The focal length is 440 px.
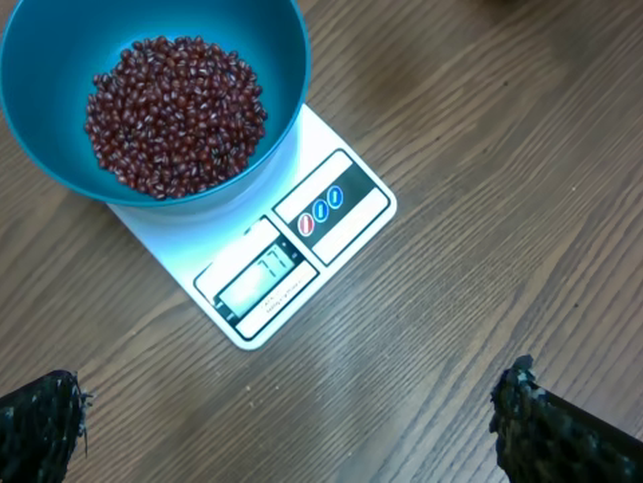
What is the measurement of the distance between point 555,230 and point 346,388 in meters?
0.197

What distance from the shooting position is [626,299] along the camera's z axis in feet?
1.091

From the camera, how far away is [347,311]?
1.021ft

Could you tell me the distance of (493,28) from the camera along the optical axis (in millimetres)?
374

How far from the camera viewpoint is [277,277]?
0.295m

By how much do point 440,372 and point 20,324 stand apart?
294 millimetres

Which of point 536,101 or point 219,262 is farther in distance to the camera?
point 536,101

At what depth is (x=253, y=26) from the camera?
0.937 feet

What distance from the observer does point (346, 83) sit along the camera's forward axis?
35.0 cm

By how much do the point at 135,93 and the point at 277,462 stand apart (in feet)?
0.854

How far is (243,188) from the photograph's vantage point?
280 millimetres

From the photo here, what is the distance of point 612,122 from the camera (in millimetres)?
364

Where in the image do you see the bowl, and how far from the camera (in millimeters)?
[51,81], 255 millimeters

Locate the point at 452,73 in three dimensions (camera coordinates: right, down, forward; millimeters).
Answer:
(106, -137, 361)

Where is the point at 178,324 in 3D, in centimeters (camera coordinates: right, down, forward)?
(-10.0, 5.8, 29.8)

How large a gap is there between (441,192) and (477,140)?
54mm

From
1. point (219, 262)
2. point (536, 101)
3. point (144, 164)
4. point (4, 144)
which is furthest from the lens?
point (536, 101)
